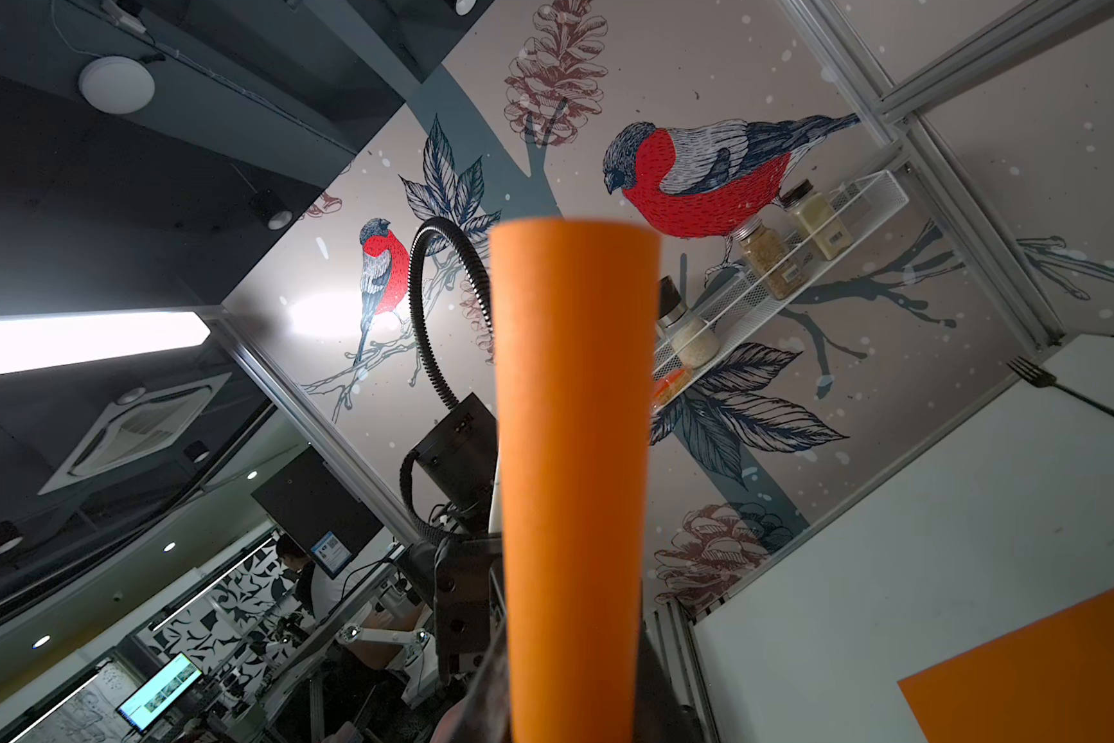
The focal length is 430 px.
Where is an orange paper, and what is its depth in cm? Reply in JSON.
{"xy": [571, 414], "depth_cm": 5.4}
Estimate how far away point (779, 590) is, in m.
0.659
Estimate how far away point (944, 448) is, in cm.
64.0
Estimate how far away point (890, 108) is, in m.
0.626
